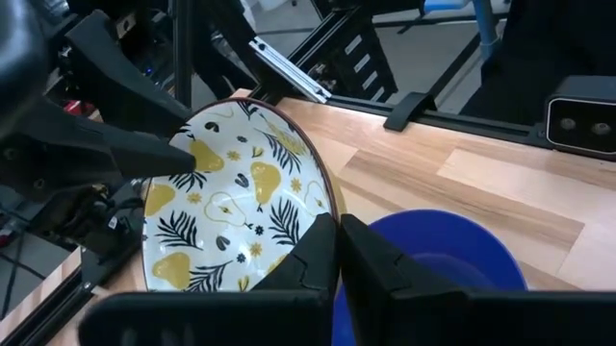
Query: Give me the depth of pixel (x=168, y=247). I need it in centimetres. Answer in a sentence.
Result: It's about 16.4 centimetres away.
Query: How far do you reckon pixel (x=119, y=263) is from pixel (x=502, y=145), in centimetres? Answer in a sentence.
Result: That's roughly 51.9 centimetres.
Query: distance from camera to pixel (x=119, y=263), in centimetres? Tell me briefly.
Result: Depth: 46.4 centimetres.
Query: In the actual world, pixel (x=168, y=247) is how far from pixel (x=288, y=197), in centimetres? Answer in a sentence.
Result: My estimate is 7.3 centimetres.
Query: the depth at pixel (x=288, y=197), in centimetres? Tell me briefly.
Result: 14.6 centimetres, roughly.
